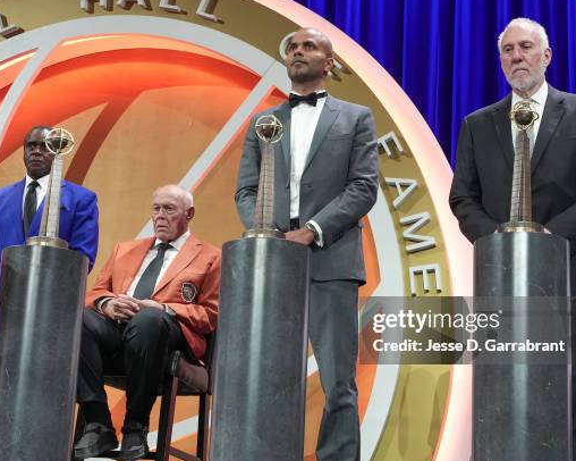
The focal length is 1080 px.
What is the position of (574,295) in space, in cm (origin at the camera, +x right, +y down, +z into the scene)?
(76, 17, 288)

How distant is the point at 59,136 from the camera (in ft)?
9.10

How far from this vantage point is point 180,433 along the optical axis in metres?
4.78

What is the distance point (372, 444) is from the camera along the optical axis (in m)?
4.27

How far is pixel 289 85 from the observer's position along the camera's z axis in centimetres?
486

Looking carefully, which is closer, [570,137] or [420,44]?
[570,137]

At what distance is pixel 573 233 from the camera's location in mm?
2879

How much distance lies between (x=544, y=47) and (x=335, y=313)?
1.00 m

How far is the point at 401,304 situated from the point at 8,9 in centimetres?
344

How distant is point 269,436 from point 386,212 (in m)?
2.34

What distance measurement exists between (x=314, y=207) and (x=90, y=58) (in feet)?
8.17

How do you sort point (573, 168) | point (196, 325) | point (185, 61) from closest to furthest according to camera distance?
point (573, 168) → point (196, 325) → point (185, 61)

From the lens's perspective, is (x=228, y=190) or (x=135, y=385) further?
(x=228, y=190)

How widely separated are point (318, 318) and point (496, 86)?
1.94 metres

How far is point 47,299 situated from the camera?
8.32 ft

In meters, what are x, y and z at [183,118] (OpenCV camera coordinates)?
(-0.49, -0.52, 5.09)

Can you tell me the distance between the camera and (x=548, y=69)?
14.8ft

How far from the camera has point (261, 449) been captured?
2302mm

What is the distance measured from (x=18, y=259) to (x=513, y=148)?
1.40 meters

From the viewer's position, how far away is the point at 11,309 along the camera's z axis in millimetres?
2538

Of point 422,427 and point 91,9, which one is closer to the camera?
point 422,427

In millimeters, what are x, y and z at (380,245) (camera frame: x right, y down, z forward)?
(386, 64, 4520)

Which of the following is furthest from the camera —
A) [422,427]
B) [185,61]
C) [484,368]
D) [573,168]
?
[185,61]
